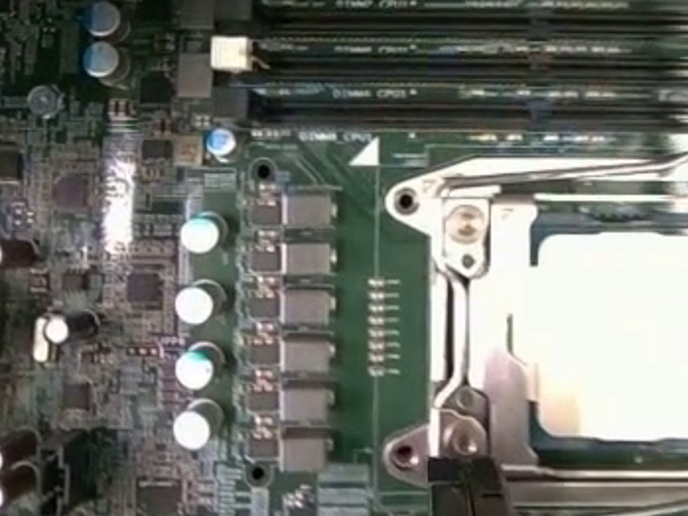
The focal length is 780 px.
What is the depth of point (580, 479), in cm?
16.6
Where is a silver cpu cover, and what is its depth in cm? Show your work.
Position in the image: (625, 300)
Edges: (613, 160), (621, 503)
Apparent span = √((621 - 613)² + (503 - 160)²) = 343 px
True span ≈ 7.4 cm
Depth = focal length · true span / apparent span = 780 · 7.4 / 343 = 16.8 cm
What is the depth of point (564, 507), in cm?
16.8
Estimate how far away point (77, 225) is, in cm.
17.3
